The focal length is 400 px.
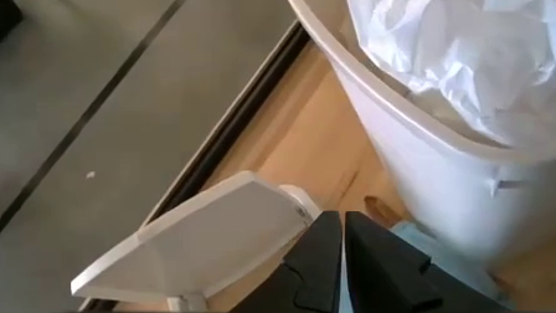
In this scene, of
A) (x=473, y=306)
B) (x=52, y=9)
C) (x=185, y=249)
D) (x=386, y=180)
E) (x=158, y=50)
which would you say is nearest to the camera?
(x=473, y=306)

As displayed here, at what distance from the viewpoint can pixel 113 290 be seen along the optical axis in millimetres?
302

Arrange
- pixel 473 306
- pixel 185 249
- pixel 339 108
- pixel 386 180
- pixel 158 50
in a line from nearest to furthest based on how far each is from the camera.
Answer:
pixel 473 306, pixel 185 249, pixel 386 180, pixel 339 108, pixel 158 50

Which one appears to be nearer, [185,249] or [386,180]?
[185,249]

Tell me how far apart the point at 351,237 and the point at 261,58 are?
1.69 meters

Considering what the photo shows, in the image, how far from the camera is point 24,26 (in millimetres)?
2617

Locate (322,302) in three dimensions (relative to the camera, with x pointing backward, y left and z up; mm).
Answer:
(-60, -7, -22)

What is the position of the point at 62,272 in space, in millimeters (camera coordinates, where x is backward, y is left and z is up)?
(-1632, 850, -460)

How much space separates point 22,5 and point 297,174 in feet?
9.91

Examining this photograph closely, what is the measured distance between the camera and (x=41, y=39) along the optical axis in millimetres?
2474

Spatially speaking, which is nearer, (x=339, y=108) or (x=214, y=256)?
(x=214, y=256)

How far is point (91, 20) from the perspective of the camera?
2.36 metres

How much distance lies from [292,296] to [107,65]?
2.28m

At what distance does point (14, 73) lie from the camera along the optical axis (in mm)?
2419

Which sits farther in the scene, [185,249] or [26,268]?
[26,268]

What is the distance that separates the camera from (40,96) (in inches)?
87.32

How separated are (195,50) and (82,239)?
95.5 centimetres

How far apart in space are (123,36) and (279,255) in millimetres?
2066

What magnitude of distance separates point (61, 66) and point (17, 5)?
2.961 feet

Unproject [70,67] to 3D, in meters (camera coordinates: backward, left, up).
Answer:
(-2.231, 1.117, 0.478)

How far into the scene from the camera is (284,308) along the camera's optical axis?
58 millimetres

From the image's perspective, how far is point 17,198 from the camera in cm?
192.8

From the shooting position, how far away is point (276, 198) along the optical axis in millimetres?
317
